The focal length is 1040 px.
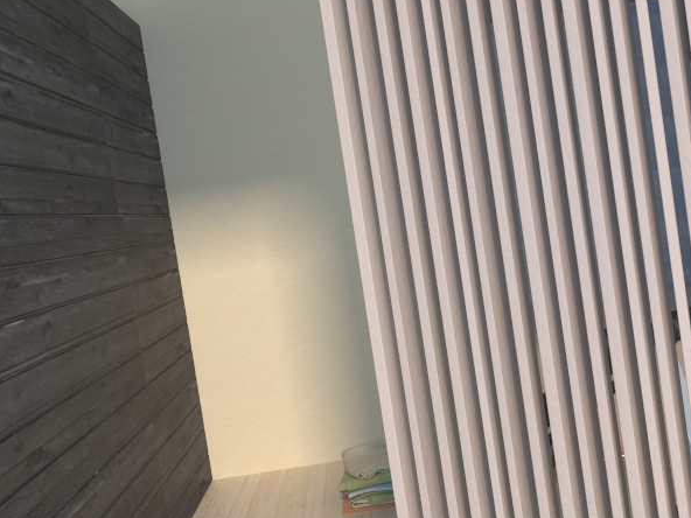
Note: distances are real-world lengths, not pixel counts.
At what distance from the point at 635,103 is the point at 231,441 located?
3845mm

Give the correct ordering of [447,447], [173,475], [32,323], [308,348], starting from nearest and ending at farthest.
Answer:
[447,447] < [32,323] < [173,475] < [308,348]

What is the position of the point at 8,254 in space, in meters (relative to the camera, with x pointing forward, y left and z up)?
(2.56, 0.82, 0.01)

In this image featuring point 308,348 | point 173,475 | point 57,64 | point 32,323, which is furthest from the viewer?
point 308,348

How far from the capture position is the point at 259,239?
4.84m

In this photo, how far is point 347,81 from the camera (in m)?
1.29

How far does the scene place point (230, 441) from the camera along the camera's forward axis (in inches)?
192

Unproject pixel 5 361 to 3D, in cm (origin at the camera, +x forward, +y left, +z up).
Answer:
(242, 79, -24)

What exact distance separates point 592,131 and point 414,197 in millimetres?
236

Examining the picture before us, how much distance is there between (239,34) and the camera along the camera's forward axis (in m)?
4.80

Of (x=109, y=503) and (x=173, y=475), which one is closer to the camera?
(x=109, y=503)

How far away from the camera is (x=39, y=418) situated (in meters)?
2.60

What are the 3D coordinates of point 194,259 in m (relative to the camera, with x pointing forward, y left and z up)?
(4.84, 0.70, 0.00)

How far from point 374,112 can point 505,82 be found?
168 millimetres

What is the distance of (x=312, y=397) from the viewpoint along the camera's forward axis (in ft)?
16.0

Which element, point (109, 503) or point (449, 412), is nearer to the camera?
point (449, 412)

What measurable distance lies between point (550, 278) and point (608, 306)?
8 centimetres

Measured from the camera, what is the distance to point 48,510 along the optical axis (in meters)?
2.56

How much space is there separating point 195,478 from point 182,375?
451 millimetres

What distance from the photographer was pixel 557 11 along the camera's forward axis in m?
1.31

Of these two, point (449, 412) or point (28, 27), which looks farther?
point (28, 27)

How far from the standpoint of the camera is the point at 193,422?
15.1ft

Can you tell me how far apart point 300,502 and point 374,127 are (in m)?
3.20
